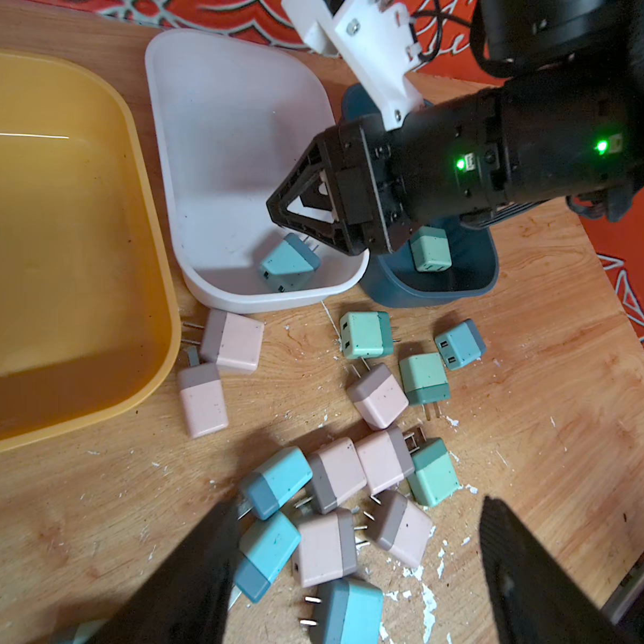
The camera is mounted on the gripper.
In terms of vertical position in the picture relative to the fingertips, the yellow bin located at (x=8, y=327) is further up.
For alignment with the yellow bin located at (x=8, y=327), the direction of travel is left.
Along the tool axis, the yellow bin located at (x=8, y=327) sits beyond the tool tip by 15.4cm.
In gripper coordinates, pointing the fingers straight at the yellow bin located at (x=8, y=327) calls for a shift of 23.9cm left and 3.3cm down.
